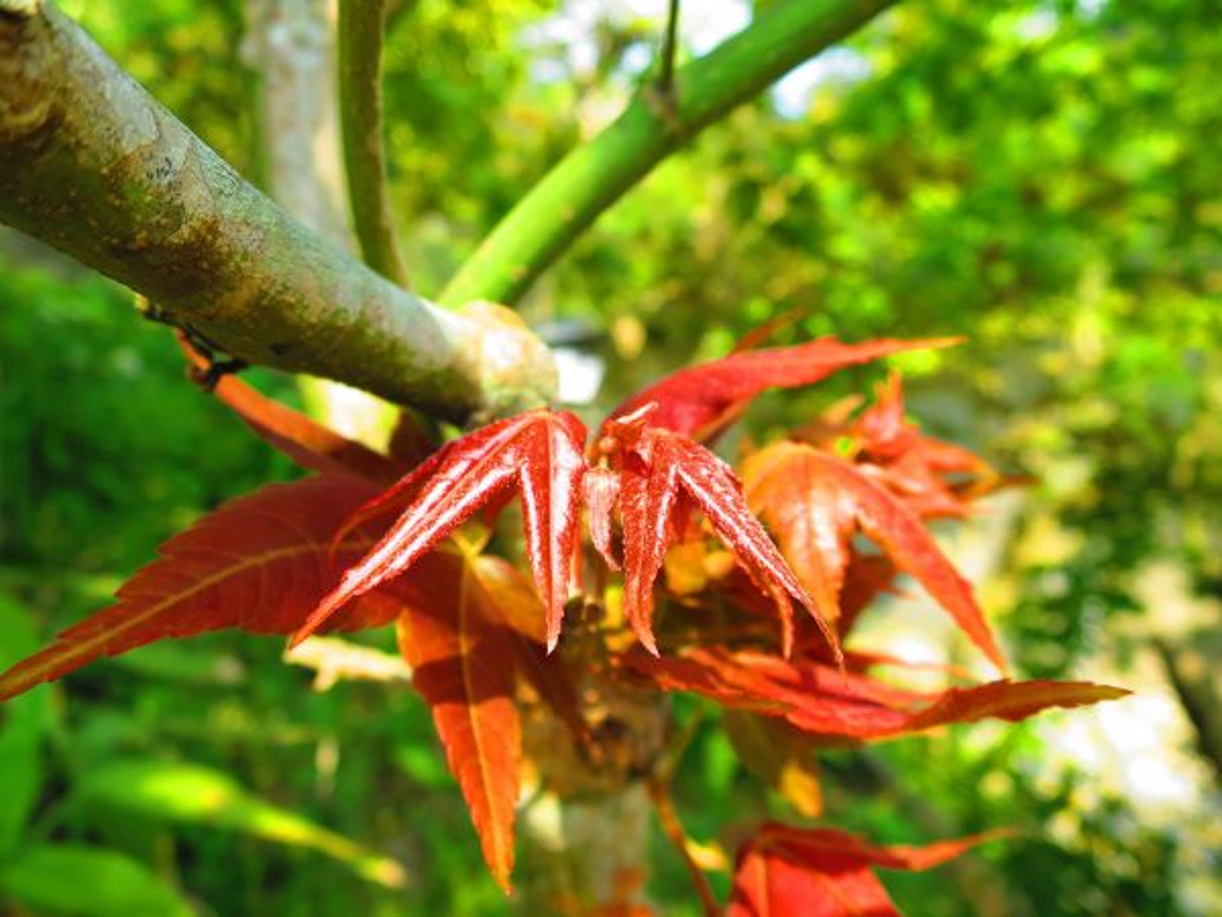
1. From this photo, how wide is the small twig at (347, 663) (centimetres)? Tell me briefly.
In reality, the small twig at (347, 663) is 0.5 centimeters wide.
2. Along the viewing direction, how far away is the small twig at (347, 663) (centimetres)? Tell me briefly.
The depth at the small twig at (347, 663) is 14.9 centimeters.
